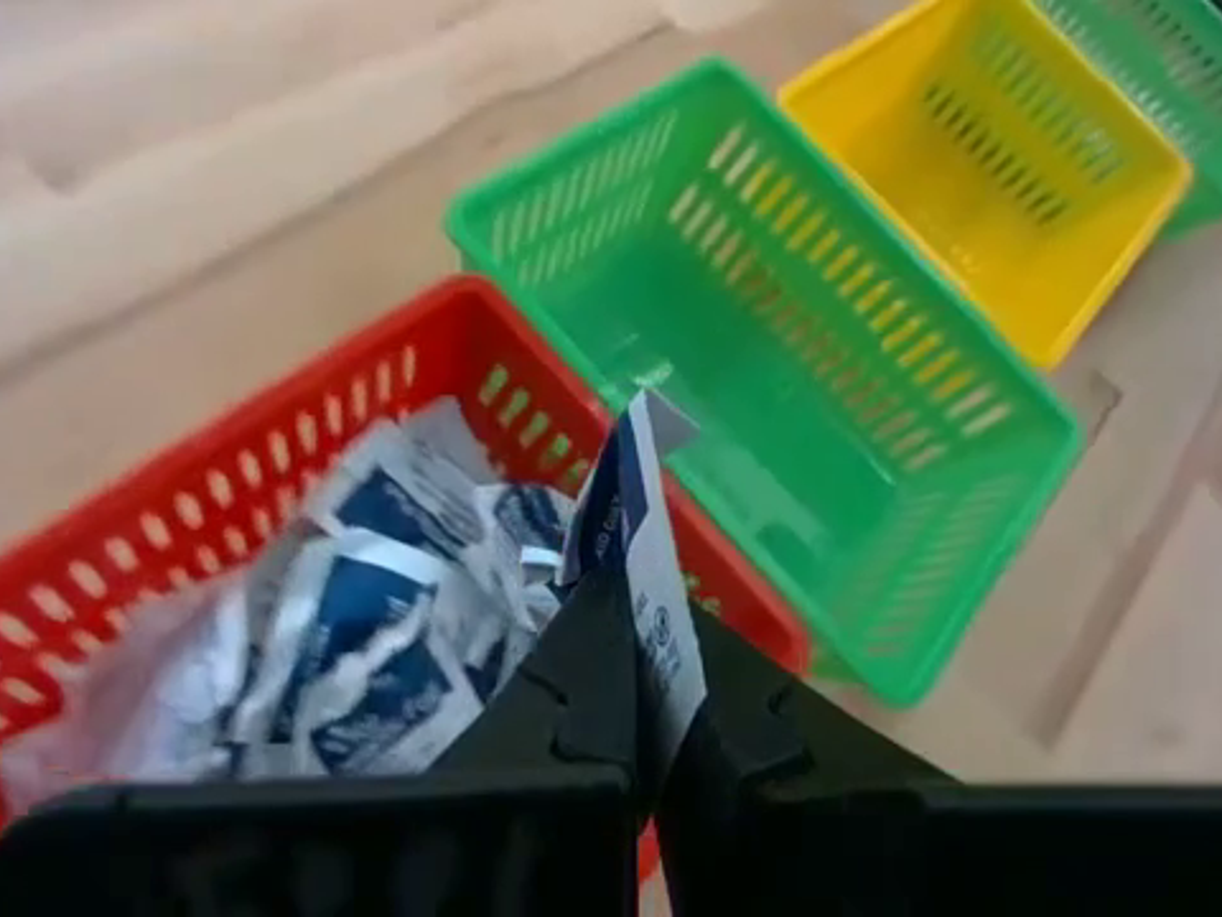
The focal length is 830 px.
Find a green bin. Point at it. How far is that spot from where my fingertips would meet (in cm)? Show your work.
Where the fingertips would meet: at (641, 611), depth ≈ 11.0 cm
Green bin: at (686, 245), depth ≈ 27.5 cm
Forward = object depth - fingertip depth = 27.5 - 11.0 = 16.5 cm
Right of the fingertips ≈ 3.0 cm
Down from the fingertips ≈ -9.3 cm
Total distance = √(forward² + right² + down²) = √(16.5² + 3.0² + (-9.3)²) = 19.2 cm
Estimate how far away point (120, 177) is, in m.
0.226
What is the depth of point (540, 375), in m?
0.182
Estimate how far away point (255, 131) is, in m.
0.246
